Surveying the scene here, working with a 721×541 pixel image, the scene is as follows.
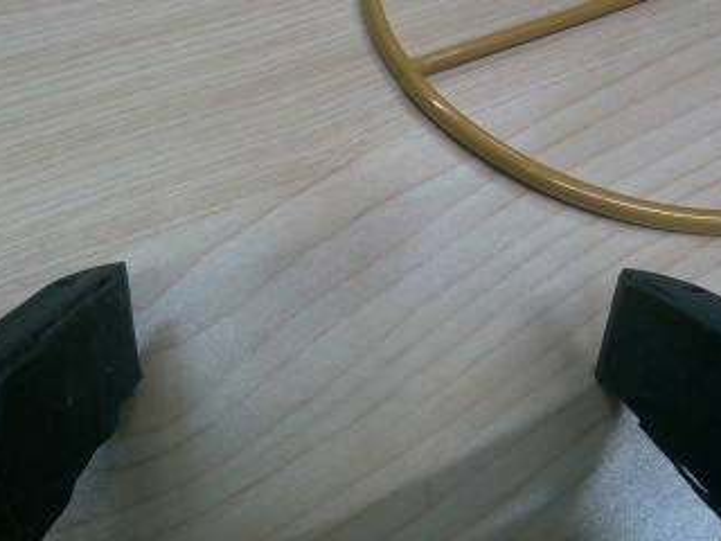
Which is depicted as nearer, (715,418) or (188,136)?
(715,418)

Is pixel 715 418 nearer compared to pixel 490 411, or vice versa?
pixel 715 418

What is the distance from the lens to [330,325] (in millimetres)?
105

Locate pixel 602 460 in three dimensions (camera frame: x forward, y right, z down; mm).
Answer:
(98, 46, 37)

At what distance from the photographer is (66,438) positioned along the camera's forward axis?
0.07 metres

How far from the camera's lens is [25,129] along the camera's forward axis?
4.75 inches

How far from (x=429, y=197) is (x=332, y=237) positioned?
26mm

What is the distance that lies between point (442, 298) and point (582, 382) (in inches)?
1.28

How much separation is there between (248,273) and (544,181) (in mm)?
73

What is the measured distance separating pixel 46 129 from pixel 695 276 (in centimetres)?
16.2

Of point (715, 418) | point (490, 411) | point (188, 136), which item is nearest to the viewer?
point (715, 418)

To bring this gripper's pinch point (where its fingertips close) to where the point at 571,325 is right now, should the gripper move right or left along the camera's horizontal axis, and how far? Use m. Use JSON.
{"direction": "right", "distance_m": 0.044}

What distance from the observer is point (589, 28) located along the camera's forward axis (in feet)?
0.48

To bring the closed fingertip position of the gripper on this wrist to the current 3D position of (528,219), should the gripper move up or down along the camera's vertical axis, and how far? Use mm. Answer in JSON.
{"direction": "up", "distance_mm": 20}

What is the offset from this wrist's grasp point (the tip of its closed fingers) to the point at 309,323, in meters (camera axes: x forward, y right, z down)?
(-0.009, -0.012, 0.004)

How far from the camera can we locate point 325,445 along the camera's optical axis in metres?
0.10

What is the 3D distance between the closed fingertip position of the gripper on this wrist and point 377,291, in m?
0.007

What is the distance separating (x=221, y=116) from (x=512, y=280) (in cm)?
8.3

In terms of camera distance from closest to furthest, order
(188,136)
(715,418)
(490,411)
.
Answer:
(715,418) → (490,411) → (188,136)

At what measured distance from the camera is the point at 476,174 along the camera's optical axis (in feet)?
0.40

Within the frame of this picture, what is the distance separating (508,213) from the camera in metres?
0.12

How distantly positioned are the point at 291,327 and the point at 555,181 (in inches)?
2.77

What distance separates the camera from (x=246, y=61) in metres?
0.13

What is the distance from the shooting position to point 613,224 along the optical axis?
0.12 meters

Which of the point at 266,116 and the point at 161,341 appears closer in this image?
the point at 161,341

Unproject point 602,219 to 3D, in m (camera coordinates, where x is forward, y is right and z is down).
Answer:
(0.120, 0.057, -0.012)

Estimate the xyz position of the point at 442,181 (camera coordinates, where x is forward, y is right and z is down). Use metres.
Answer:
(0.122, 0.020, -0.022)
